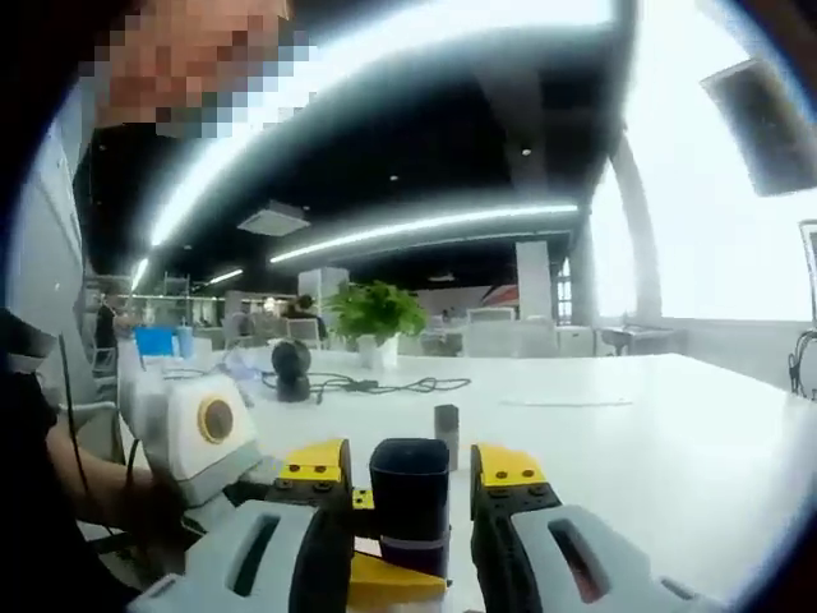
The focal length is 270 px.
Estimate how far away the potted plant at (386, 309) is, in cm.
91.7
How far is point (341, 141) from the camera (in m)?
2.118
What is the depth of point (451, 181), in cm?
295.0
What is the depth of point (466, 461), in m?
0.303
